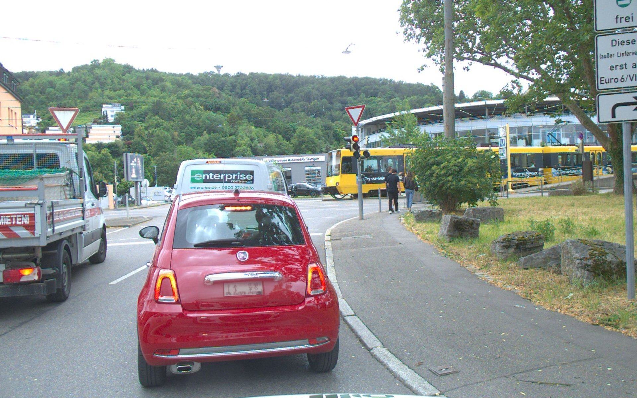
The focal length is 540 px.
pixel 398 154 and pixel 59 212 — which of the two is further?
pixel 398 154

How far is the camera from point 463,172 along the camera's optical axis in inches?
697

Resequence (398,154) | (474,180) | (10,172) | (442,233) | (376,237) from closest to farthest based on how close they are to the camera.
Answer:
(10,172), (442,233), (376,237), (474,180), (398,154)

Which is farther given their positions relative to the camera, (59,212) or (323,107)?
(323,107)

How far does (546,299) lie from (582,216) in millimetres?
9418

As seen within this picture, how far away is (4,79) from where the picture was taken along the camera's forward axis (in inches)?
2050

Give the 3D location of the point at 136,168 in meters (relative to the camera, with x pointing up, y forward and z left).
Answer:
(2.83, 57.65, 20.16)

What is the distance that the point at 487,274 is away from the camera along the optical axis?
8245 mm

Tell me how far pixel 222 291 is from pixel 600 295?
4602 mm

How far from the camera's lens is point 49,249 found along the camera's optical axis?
7.20 meters

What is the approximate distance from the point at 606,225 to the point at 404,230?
4.81 metres

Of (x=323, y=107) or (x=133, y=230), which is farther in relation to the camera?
(x=323, y=107)

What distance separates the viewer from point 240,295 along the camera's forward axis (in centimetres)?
401

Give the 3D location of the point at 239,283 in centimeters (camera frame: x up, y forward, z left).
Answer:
(-61, 388, 61)

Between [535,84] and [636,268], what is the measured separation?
11.7m

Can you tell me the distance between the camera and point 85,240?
8.87m

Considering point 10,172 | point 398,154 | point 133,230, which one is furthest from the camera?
point 398,154

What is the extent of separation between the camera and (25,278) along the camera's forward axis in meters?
6.35

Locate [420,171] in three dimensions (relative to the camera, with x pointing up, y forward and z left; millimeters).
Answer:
(801, 18645, -3354)

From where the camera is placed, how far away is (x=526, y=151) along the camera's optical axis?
42.9 meters

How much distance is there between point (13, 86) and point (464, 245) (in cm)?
5914

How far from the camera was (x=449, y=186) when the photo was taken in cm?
1756

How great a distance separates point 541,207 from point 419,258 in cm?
1107
